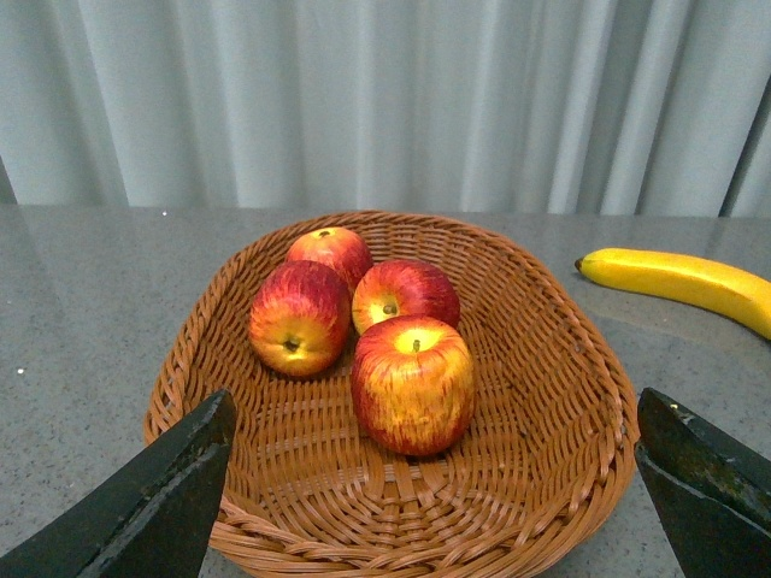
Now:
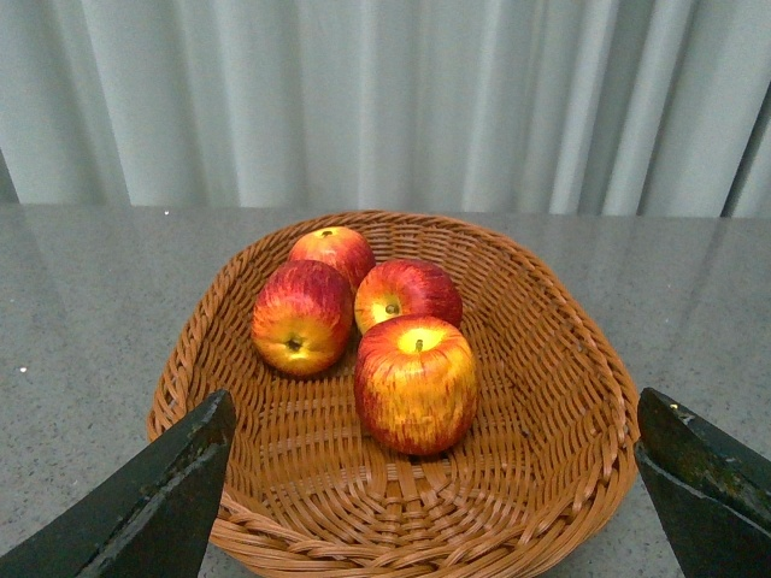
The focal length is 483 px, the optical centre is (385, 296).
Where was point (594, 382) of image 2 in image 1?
[591, 382]
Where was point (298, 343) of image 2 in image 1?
[295, 344]
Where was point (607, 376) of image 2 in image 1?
[605, 376]
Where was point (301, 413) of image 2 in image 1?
[299, 414]
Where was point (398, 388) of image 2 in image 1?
[395, 388]
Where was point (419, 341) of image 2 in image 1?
[417, 341]
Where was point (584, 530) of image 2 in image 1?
[581, 531]
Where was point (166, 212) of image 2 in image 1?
[164, 213]
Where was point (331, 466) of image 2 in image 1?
[329, 467]
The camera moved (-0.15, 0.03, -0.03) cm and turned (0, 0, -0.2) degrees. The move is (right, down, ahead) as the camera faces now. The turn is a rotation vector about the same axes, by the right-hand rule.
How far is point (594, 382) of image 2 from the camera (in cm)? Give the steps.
In image 1: (591, 382)
Lens distortion: small
With the camera's turn undone = (591, 382) rotated by (0, 0, 0.2) degrees = (591, 383)
Shift in x = 591 − 594 = -3 px, too small to triangulate
Depth by eye ≈ 25.0 cm
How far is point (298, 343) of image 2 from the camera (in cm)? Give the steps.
In image 1: (295, 344)
Lens distortion: small
With the camera's turn undone = (295, 344) rotated by (0, 0, 0.2) degrees = (295, 344)
Shift in x = 295 − 298 = -3 px, too small to triangulate
Depth by eye ≈ 30.2 cm
